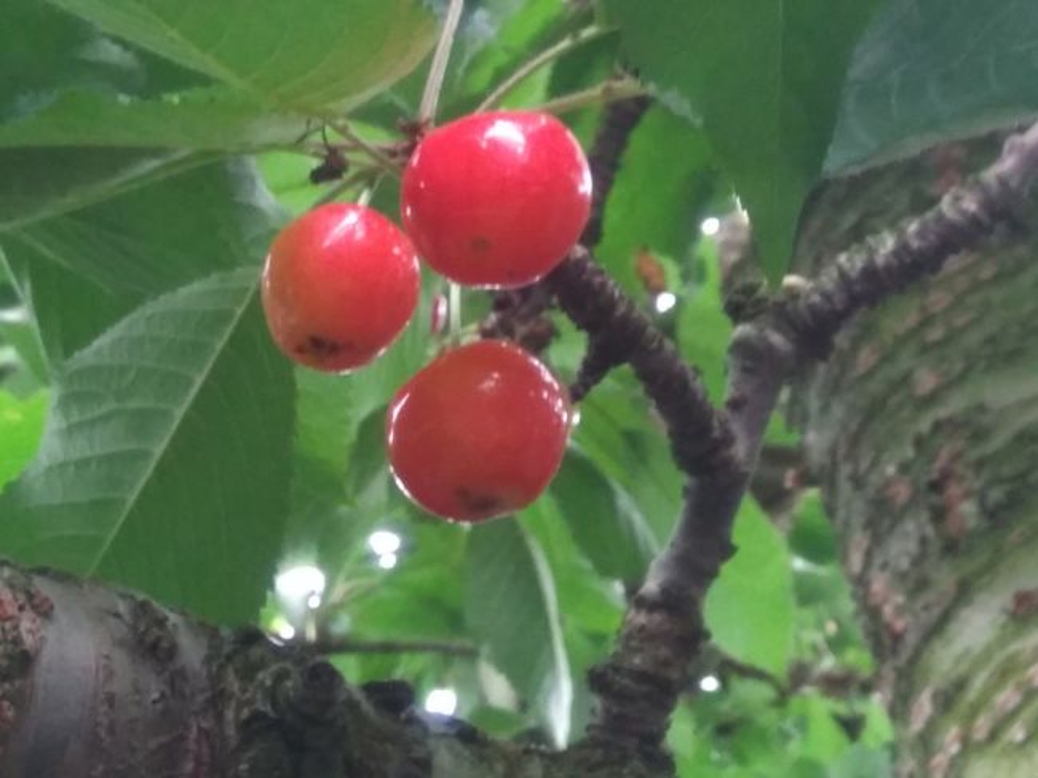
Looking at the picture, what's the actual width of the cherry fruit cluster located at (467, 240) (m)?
0.032 m
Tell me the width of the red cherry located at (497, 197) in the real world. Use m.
0.021 m
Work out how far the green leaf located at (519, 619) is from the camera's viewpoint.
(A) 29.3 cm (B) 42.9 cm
B
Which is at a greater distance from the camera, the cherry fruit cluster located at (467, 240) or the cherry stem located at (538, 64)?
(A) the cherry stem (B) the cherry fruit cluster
A
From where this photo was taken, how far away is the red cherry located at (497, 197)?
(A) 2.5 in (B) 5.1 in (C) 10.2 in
C
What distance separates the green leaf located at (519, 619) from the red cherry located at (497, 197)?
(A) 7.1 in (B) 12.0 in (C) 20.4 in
A
